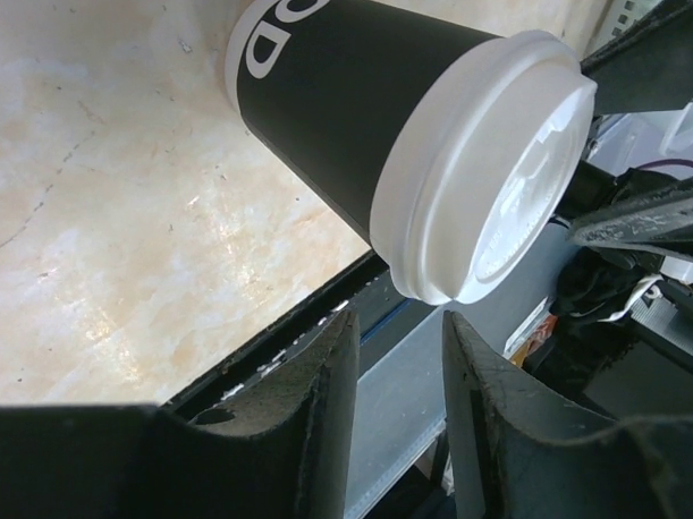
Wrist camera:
Looking at this photo, what's the depth of point <531, 185> (cm)? Digits only. 12.1
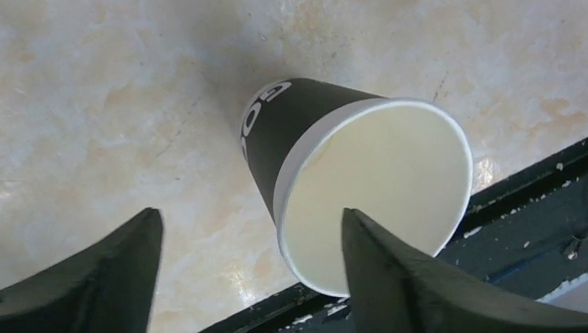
Looking at this photo, what's the depth of point <135, 183> (cm)? Digits only. 25.0
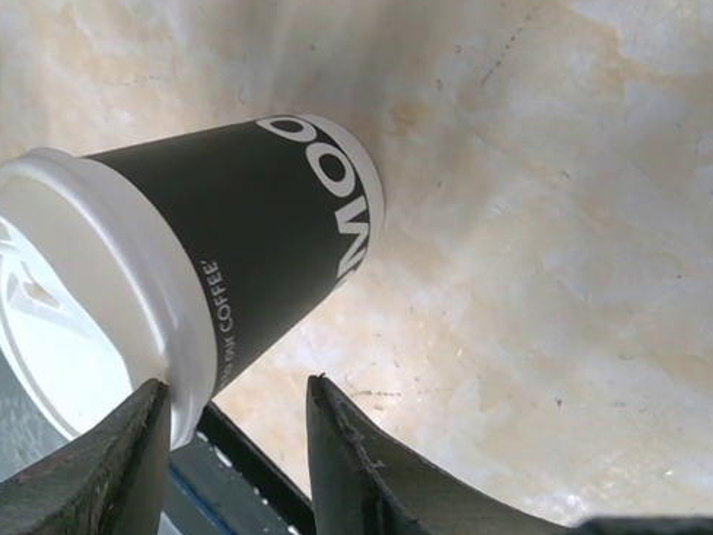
Looking at this photo, what's the depth of point <490, 252> (cm)? Digits only. 21.1
